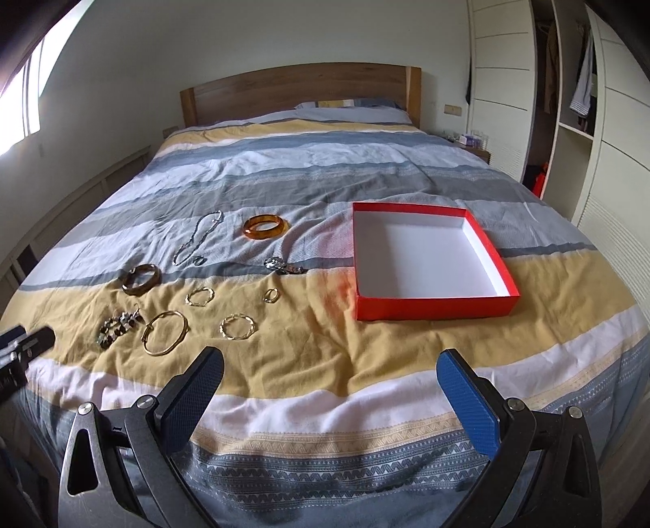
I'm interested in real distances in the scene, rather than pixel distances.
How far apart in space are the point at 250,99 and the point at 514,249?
193.3cm

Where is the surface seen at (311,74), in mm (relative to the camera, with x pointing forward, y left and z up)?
(1380, 144, 1478)

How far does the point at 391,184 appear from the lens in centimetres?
55.3

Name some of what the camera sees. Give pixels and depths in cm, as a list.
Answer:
- bed (325,349): 24.6 cm
- red box (430,303): 24.9 cm

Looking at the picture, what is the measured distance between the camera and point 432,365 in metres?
0.23

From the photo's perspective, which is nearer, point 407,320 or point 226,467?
point 226,467

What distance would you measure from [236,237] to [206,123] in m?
1.80

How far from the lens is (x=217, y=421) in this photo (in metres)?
0.17

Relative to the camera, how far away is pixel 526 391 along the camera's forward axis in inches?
6.90

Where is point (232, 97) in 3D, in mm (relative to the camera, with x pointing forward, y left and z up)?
(1432, 752, 1366)

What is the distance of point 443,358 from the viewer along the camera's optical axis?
0.321ft

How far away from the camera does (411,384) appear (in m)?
0.20

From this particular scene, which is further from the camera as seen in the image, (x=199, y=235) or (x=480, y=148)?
(x=480, y=148)

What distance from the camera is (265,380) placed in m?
0.22

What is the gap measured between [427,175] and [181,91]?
1997mm

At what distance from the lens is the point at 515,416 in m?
0.05

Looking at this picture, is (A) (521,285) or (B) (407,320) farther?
(A) (521,285)

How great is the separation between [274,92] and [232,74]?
1.265ft
